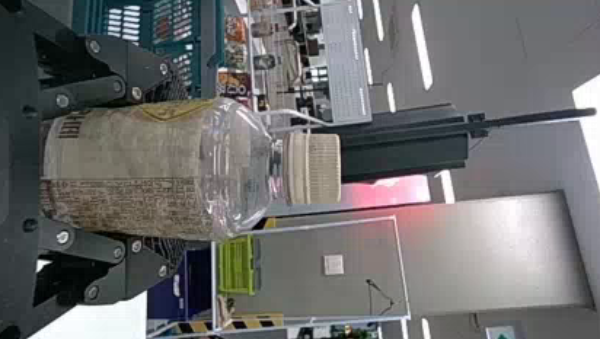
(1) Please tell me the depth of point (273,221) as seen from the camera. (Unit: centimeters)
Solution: 224.4 cm.
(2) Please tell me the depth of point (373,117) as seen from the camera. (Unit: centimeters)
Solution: 160.0 cm.
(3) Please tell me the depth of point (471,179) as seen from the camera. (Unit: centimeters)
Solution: 326.5 cm.
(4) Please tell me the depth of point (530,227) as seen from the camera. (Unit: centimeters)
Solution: 199.9 cm.
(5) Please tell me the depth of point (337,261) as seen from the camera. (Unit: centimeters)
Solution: 212.0 cm.
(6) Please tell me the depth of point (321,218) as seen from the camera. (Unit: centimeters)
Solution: 220.9 cm.
